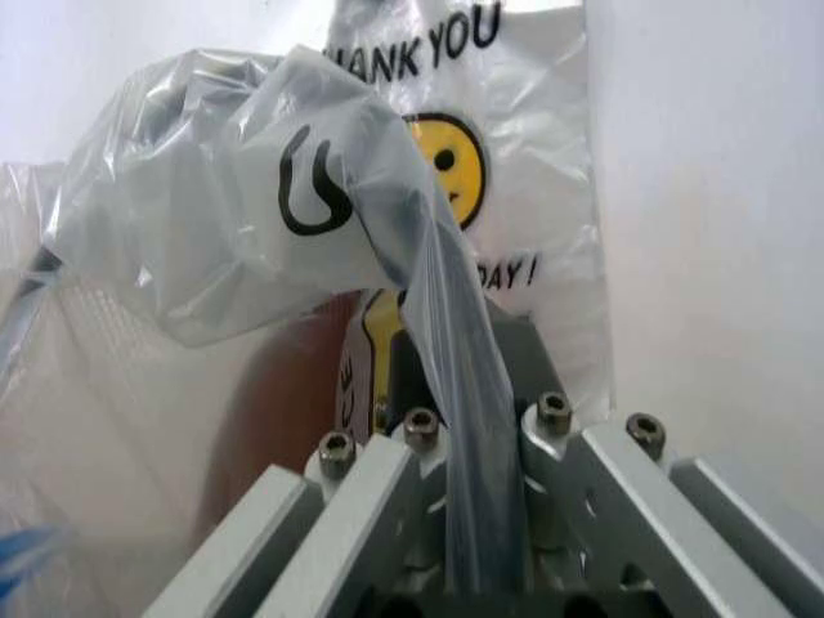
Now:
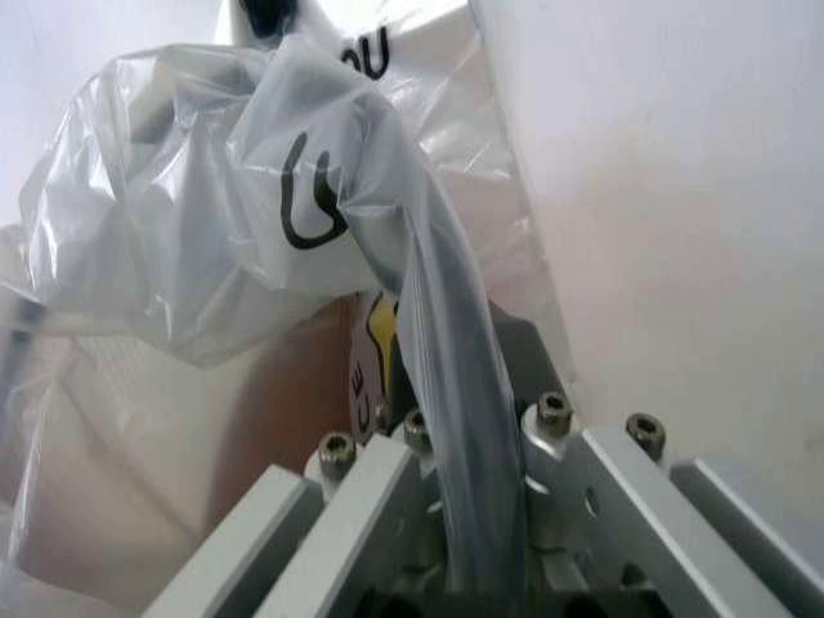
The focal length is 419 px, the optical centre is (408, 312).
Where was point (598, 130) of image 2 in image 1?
[675, 157]
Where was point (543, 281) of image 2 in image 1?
[601, 292]
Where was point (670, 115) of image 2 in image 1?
[742, 159]
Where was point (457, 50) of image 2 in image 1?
[562, 45]
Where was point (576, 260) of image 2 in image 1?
[634, 280]
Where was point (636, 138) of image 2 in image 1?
[709, 173]
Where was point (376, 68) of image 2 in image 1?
[484, 37]
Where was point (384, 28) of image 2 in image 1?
[498, 3]
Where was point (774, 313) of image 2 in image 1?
[815, 371]
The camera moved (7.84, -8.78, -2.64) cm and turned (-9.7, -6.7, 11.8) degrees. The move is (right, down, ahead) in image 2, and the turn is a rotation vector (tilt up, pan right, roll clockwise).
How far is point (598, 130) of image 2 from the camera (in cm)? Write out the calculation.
Same point in image 1: (675, 157)
Lens distortion: small, but non-square pixels can throw off triangulation
Depth: about 30.4 cm
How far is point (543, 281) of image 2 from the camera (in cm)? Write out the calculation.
Same point in image 1: (601, 292)
Lens distortion: small
With the camera's turn undone = (601, 292) rotated by (9.7, 6.7, -11.8) degrees = (654, 168)
Disparity in y = 168 - 281 = -113 px
Pixels from centre = 168 - 312 = -144 px
Depth = (focal length * move down - pixels from centre * move ahead) / disparity = (419 * (-8.78) - (-144) * (-2.64)) / (-113) = (-3678.82 - 380.16) / (-113) = -4058.98 / (-113) = 35.9 cm
